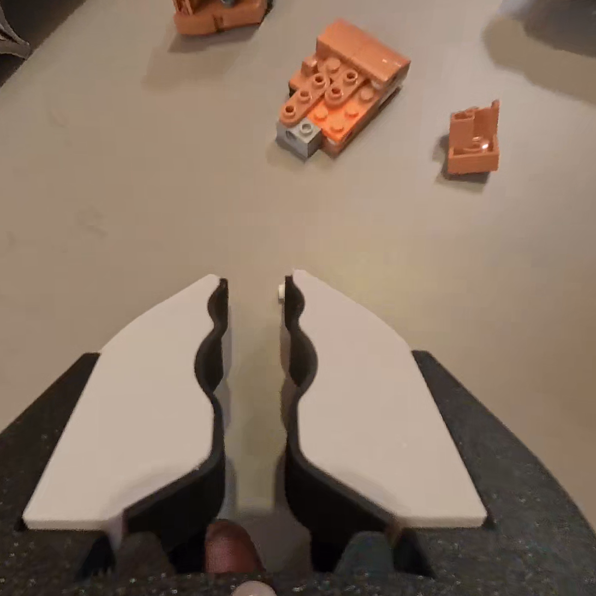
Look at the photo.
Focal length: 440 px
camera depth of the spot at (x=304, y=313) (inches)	4.2
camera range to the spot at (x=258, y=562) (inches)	5.3
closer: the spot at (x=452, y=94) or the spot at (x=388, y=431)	spot at (x=388, y=431)
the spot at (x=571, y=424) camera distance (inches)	5.8
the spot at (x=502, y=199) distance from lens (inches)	6.5
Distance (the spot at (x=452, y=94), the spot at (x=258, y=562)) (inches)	7.1
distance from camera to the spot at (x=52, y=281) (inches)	6.4
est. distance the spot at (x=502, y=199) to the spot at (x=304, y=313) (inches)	3.9
